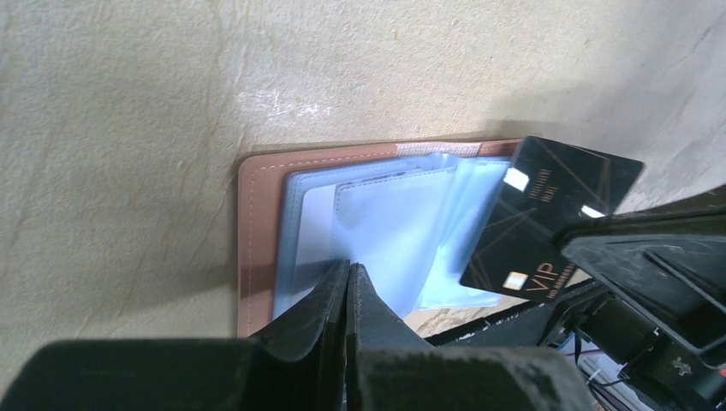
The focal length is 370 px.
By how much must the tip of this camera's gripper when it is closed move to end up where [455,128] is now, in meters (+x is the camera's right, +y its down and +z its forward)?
(0.044, -0.058, 0.005)

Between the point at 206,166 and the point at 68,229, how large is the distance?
0.038m

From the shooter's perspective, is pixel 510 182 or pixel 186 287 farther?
pixel 510 182

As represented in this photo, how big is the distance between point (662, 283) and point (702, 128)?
10.01 inches

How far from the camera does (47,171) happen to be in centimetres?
8.6

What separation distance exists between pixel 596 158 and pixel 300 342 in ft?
0.481

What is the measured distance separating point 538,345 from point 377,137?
1.303ft

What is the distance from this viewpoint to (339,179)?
0.130 metres

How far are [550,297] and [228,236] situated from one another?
0.533 feet

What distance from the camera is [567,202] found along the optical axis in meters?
0.166

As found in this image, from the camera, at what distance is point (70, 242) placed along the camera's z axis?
97 mm

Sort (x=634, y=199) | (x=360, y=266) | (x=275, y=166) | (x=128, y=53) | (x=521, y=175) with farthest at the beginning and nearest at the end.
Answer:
(x=634, y=199)
(x=521, y=175)
(x=360, y=266)
(x=275, y=166)
(x=128, y=53)

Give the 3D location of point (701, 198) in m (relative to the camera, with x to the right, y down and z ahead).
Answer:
(0.155, -0.005, 0.170)

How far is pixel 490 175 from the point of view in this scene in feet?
0.572

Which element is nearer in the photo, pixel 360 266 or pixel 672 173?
pixel 360 266

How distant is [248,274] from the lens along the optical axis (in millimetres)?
133

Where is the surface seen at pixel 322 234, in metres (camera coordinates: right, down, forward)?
(-0.018, 0.010, 0.139)

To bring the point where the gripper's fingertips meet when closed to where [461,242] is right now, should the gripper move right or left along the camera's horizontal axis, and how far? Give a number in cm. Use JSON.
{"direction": "right", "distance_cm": 5.5}

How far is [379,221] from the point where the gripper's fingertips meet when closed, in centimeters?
2.3

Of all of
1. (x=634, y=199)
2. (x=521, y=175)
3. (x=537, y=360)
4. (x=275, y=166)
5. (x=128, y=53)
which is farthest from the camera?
(x=634, y=199)

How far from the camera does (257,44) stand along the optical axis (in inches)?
3.72

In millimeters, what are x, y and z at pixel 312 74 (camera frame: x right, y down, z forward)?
(-16, -39, 107)

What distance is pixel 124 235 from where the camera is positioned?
0.104 metres

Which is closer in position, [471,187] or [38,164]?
[38,164]

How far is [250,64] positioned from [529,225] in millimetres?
140

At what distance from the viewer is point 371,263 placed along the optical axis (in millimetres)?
161

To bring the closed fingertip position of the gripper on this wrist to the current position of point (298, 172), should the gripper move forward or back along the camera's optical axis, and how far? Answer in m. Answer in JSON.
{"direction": "back", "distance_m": 0.027}
